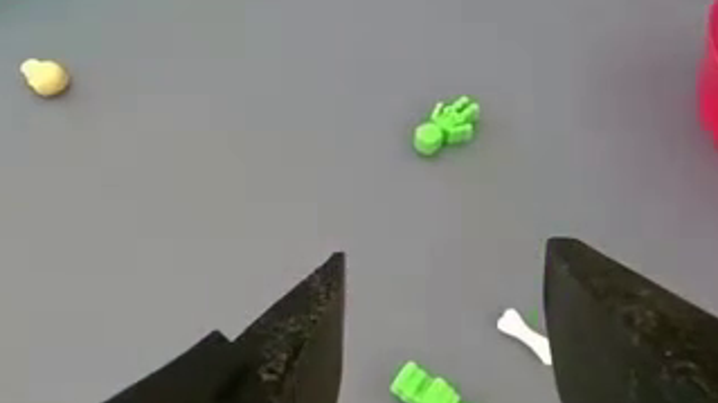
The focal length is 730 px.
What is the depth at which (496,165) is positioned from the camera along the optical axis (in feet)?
1.061

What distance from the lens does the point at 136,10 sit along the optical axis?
38.9 cm

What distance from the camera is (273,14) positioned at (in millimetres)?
384

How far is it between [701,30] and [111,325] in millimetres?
317

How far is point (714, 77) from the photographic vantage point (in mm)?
310

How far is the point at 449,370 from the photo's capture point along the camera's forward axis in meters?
0.271

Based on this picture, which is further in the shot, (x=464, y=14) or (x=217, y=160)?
(x=464, y=14)

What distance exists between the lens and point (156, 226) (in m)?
0.309

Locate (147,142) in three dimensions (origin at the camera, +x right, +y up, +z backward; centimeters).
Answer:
(-9.8, 2.7, -33.5)

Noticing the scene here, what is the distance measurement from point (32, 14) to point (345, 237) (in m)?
0.224

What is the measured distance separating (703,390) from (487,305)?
223 mm

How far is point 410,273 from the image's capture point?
0.964 feet

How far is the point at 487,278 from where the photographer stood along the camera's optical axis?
292mm

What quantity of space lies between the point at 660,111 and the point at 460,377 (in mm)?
165

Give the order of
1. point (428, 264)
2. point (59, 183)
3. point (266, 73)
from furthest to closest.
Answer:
point (266, 73) > point (59, 183) > point (428, 264)

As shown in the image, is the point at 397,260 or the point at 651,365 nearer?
the point at 651,365

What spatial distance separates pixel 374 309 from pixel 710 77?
7.08 inches

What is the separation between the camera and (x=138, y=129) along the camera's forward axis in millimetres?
340

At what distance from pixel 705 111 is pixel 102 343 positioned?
0.278 metres

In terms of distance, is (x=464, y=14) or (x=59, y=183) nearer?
(x=59, y=183)

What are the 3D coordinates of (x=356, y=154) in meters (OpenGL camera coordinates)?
(-0.001, 0.022, -0.329)

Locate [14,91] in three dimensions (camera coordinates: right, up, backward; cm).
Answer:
(-17.1, 5.5, -35.6)

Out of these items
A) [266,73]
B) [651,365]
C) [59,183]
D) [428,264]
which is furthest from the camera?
[266,73]
